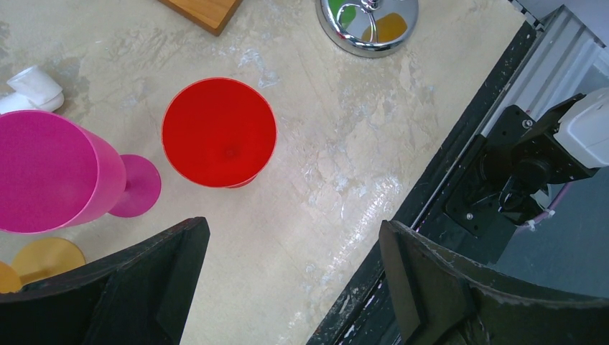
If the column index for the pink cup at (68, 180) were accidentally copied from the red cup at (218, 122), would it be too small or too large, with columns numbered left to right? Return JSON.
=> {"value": "too large"}
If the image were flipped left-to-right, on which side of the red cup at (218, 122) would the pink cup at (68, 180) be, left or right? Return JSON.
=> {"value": "right"}
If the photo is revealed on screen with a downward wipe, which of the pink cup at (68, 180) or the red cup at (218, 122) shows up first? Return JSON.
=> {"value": "the red cup"}
